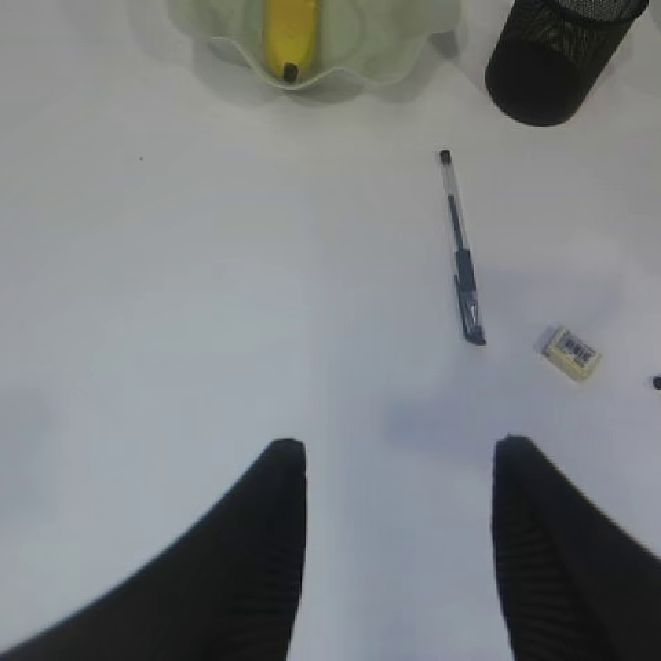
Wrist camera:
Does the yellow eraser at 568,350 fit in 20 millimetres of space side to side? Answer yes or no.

No.

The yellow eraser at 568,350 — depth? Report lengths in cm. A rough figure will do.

44

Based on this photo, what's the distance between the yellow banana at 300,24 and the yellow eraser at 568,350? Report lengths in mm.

277

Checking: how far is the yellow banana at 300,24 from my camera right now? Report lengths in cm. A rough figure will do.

45

